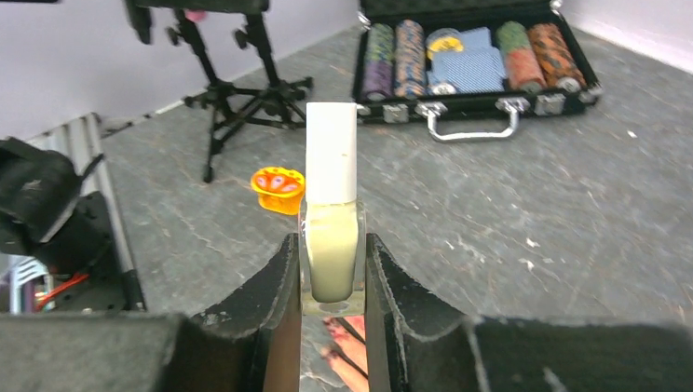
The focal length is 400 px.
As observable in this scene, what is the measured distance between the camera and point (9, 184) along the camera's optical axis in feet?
1.101

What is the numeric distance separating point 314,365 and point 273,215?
0.178m

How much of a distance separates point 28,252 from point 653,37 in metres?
0.798

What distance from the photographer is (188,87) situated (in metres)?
0.717

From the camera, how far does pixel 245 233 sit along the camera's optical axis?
0.446 m

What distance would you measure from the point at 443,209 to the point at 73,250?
1.277ft

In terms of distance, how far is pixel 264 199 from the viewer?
459mm

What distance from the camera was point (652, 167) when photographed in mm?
431

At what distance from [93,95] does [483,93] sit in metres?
0.596

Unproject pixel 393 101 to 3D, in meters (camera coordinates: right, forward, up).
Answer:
(0.058, 0.501, 0.118)

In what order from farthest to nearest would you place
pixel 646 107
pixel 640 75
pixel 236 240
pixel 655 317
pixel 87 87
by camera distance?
1. pixel 87 87
2. pixel 640 75
3. pixel 646 107
4. pixel 236 240
5. pixel 655 317

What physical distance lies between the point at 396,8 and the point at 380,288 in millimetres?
635

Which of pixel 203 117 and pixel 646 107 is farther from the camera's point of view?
pixel 203 117

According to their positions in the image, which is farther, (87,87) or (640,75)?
(87,87)

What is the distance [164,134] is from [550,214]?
521mm

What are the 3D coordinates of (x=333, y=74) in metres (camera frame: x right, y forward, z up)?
(-0.020, 0.628, 0.189)

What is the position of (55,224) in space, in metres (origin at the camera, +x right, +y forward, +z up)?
(-0.271, 0.367, -0.027)

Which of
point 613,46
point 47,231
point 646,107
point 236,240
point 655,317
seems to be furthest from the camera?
point 613,46

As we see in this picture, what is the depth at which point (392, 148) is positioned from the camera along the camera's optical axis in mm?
503

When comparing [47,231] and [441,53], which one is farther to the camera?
[441,53]

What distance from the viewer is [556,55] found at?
0.514m

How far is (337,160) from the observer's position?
0.122 m

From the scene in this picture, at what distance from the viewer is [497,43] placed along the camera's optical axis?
1.873ft
